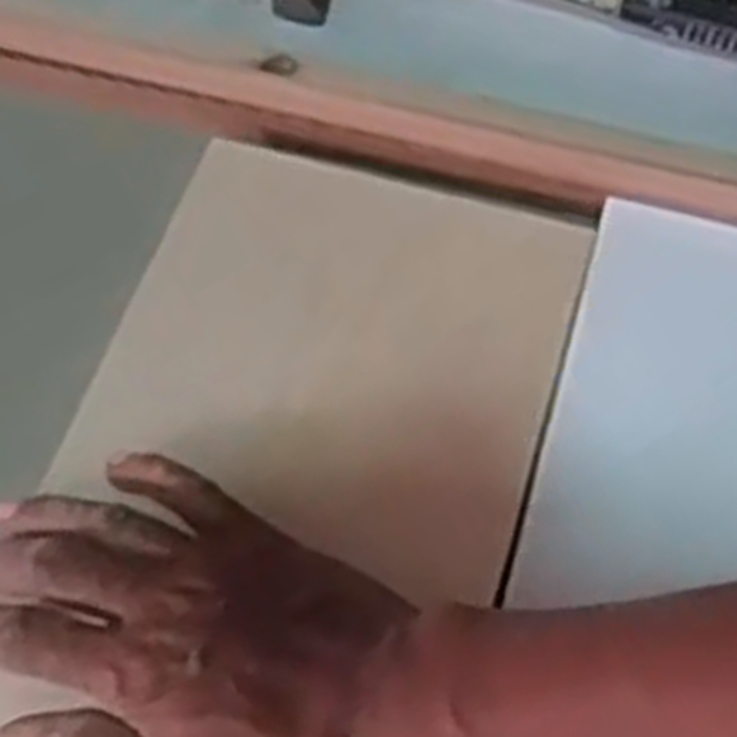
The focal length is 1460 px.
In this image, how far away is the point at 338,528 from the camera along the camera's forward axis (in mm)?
544

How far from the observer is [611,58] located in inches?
26.04

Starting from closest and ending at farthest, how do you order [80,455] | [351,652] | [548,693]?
[548,693]
[351,652]
[80,455]

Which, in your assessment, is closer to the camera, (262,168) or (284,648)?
(284,648)

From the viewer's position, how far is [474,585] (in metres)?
0.537

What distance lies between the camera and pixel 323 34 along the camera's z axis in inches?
26.85

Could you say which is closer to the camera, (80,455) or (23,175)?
(80,455)

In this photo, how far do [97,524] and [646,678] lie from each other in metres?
0.201

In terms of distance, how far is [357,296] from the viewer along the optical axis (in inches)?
23.44

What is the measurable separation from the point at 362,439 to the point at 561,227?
128 millimetres

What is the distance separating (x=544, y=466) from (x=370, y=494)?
0.068 meters

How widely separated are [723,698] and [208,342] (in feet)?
0.882

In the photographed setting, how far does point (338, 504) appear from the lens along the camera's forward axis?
0.549 m

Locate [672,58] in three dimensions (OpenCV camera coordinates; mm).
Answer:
(140, -143, 656)

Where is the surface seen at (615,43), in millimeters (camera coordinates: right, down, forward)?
(114, -151, 660)

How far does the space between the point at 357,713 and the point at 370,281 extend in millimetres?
196

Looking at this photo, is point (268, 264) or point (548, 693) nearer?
point (548, 693)

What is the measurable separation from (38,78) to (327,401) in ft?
0.695

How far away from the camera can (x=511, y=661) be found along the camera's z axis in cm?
43.8

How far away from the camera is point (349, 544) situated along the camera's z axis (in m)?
0.541

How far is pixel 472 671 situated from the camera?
443 mm

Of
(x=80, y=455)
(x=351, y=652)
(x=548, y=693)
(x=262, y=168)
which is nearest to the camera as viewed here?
(x=548, y=693)

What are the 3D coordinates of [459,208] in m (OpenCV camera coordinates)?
(0.038, -0.068, 0.613)
